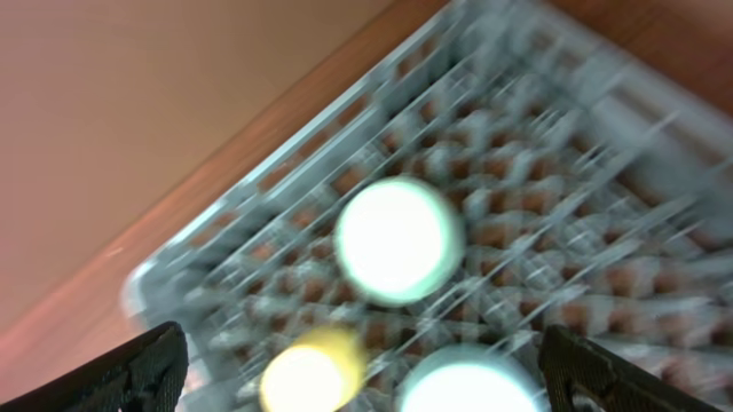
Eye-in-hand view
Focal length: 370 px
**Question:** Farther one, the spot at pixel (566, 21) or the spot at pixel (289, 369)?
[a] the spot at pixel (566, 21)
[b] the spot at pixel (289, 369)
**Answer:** a

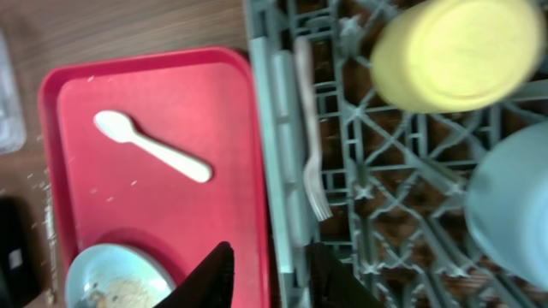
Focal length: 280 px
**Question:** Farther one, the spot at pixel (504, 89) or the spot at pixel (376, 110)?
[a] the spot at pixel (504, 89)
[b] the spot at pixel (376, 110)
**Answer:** b

